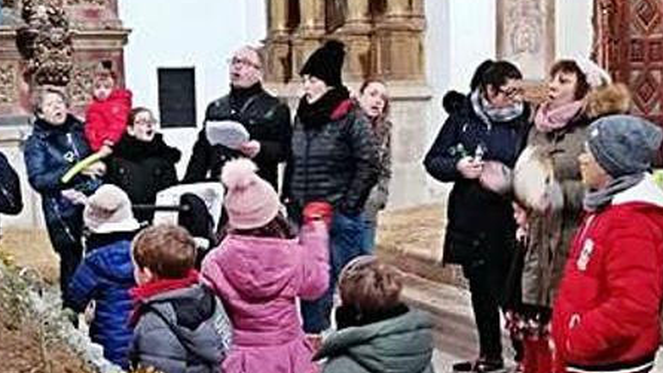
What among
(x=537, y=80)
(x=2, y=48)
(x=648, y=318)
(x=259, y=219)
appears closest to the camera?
(x=648, y=318)

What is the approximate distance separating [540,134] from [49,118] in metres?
2.92

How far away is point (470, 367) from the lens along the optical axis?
494 centimetres

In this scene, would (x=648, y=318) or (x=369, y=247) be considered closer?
(x=648, y=318)

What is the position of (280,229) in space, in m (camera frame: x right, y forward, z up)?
(-0.17, 3.42, -0.15)

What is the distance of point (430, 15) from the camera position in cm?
904

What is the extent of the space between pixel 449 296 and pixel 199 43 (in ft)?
22.8

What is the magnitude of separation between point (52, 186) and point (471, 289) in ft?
7.61

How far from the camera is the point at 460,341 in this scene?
552 centimetres

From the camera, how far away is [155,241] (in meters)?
3.18

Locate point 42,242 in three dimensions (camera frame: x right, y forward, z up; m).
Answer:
(-2.60, 9.23, -0.51)

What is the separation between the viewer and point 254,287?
3.25 metres

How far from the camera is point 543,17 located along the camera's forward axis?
8942 millimetres

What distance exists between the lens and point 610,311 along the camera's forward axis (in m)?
2.54

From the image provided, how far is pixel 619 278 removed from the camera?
8.29 ft

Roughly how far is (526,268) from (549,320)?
403mm

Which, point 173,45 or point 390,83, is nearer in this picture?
point 390,83

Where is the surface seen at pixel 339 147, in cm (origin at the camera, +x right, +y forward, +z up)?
(4, 483, 19)

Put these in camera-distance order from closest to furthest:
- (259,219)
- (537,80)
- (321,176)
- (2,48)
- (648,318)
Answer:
(648,318) < (259,219) < (321,176) < (537,80) < (2,48)

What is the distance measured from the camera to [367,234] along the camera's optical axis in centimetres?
517

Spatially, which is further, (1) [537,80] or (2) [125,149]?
(1) [537,80]

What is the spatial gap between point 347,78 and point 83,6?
316 cm

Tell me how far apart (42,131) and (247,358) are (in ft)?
8.88
